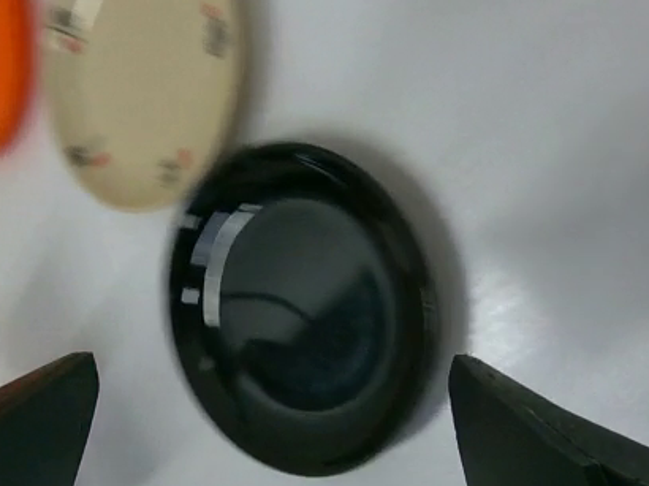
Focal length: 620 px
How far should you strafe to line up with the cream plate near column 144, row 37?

left 7.5 cm

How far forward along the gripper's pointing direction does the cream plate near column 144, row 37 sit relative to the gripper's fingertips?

23.1 cm

